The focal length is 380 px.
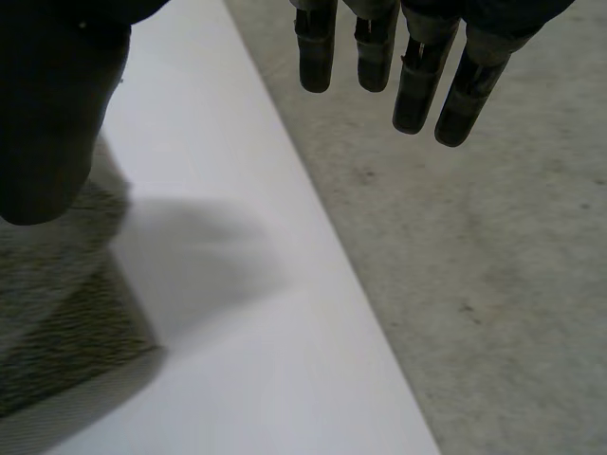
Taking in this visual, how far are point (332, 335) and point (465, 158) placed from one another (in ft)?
0.835

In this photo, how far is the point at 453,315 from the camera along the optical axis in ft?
1.455

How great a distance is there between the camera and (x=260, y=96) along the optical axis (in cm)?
51.4

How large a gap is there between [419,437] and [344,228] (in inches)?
10.31

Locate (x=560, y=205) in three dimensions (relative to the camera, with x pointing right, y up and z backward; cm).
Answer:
(27.6, 2.0, -39.3)

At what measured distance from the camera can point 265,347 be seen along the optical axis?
0.266 meters

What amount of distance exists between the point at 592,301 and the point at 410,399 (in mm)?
226

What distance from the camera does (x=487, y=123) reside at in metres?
0.422

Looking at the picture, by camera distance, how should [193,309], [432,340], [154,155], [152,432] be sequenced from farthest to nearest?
[432,340] > [154,155] > [193,309] > [152,432]

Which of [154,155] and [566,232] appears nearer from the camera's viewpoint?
[154,155]

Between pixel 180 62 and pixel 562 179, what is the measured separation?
0.414 meters

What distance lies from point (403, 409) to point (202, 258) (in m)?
0.311

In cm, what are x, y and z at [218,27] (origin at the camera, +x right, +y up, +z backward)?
(-11.2, 27.1, -50.9)

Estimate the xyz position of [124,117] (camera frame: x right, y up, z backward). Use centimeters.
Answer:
(-12.4, 7.6, -26.3)

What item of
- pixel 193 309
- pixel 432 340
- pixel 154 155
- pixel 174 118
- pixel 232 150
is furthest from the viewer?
pixel 432 340

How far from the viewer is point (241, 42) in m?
0.552

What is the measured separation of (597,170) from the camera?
37.9cm

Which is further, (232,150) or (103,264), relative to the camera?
(232,150)

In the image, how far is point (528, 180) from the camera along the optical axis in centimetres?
40.6

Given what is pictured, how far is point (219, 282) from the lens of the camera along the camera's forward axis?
260 millimetres

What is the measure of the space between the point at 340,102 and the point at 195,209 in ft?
0.978

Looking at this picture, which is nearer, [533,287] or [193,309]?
[193,309]

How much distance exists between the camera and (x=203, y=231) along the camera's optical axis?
0.894 feet
